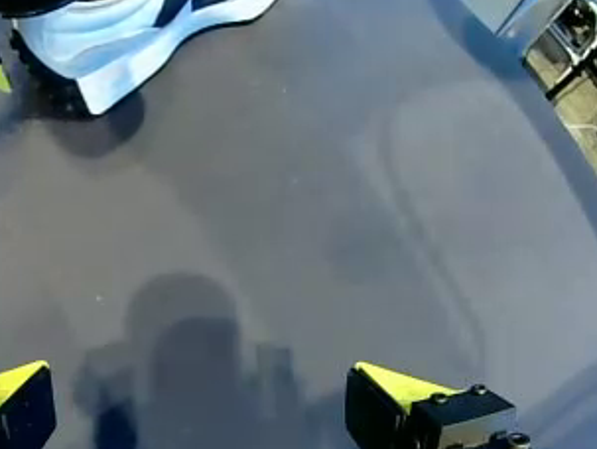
Pixel (440, 188) — depth?
=> approx. 319 millimetres
Verify: pixel (318, 4) has smaller depth from the camera than pixel (4, 107). Reply YES or NO.
=> NO
which one is more distant pixel (227, 16) or pixel (75, 384)
=> pixel (227, 16)
From where this photo was taken, how far away is pixel (288, 134)?
=> approx. 300 millimetres
Estimate the distance from the camera to pixel (81, 58).
=> approx. 225 millimetres
Can you estimate how far pixel (288, 134) is from pixel (227, 16)?
=> approx. 114 millimetres
Find the real distance, not the image one, between pixel (75, 384) and pixel (318, 4).
=> approx. 370 millimetres
